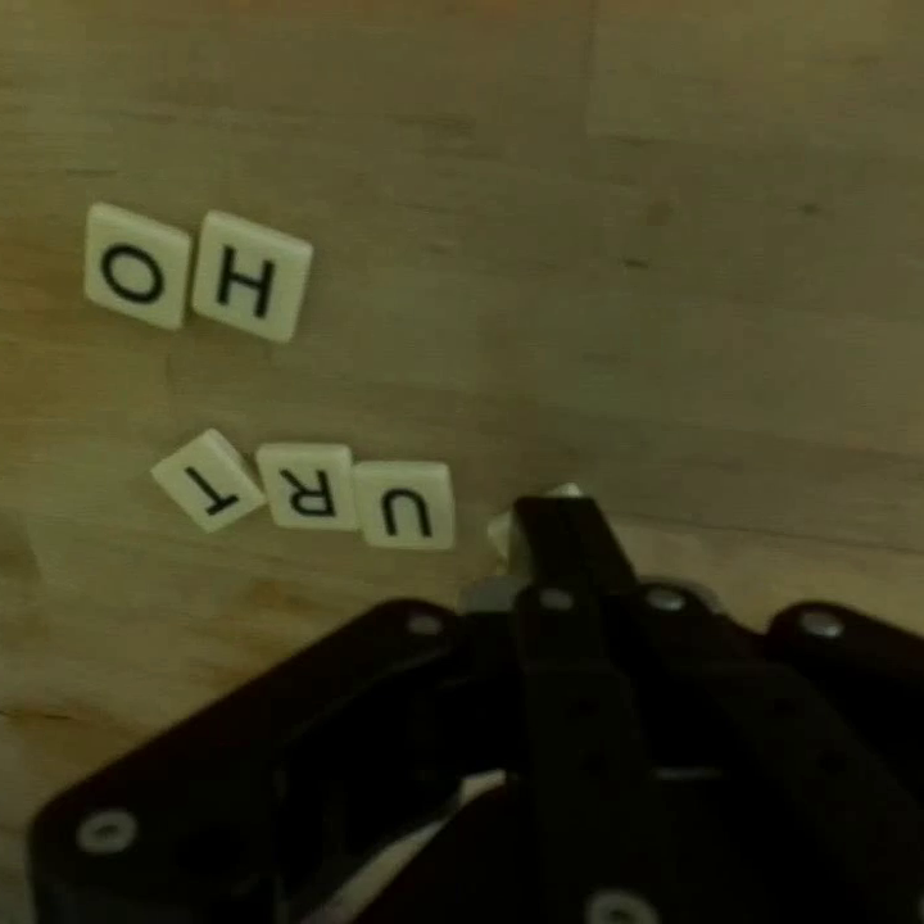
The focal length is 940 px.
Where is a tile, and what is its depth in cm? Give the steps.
Location: (250, 258)
Opposite edges: (196, 259), (304, 295)
Apparent size = √((304 − 196)² + (295 − 259)²) = 114 px
True size ≈ 1.9 cm
Depth = focal length × true size ÷ apparent size = 940 × 1.9 ÷ 114 = 15.7 cm
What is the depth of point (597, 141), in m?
0.136
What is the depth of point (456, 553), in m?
0.189
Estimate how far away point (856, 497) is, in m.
0.159
